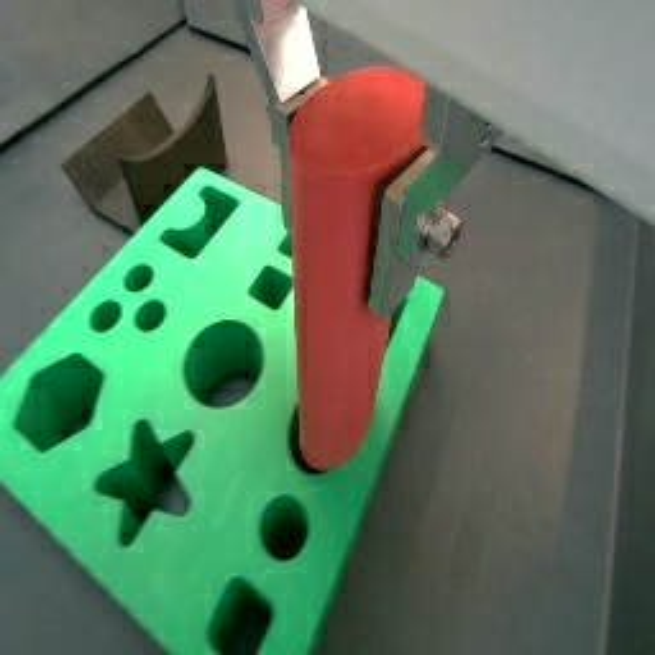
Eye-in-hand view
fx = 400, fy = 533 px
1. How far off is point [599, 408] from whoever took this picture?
Approximately 30.6 cm.
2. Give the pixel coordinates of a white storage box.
The camera can't see the white storage box from here.
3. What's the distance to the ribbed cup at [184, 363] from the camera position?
I don't see any ribbed cup in this image.
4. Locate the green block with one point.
[190, 410]
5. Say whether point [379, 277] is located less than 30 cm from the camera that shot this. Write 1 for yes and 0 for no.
1
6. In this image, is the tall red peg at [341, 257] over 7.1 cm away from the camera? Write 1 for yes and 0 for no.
1
